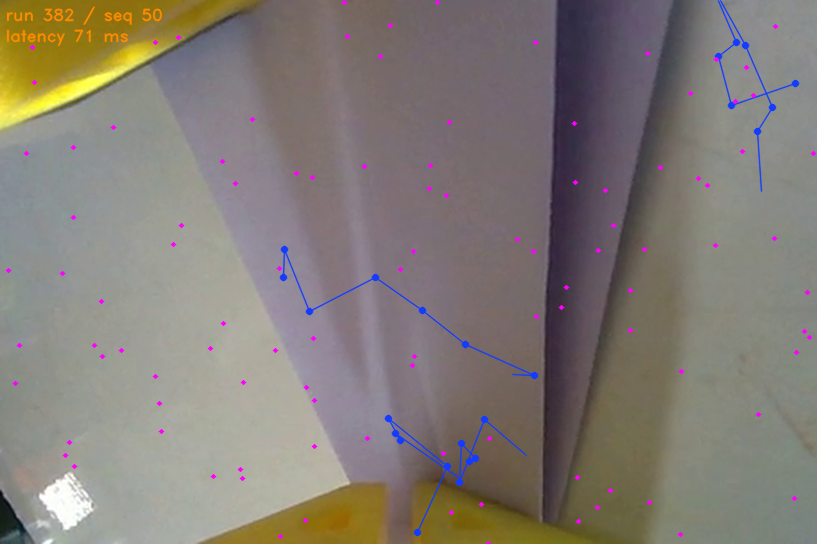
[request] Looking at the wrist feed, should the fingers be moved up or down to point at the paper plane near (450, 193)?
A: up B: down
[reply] A: up
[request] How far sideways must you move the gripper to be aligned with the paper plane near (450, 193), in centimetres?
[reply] right 0.5 cm
